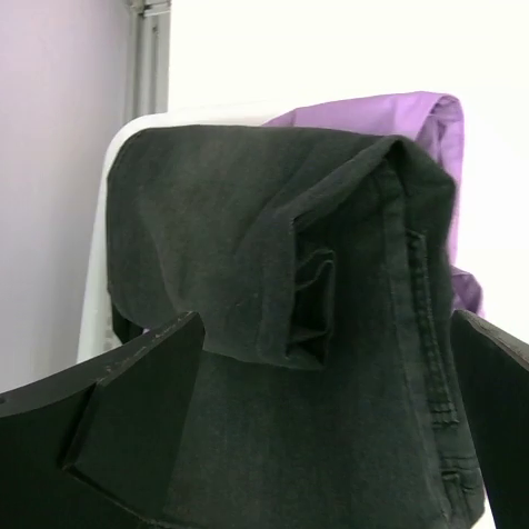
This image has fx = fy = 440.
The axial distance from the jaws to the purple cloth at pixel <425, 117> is 14.6 cm.
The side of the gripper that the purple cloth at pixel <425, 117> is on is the right.
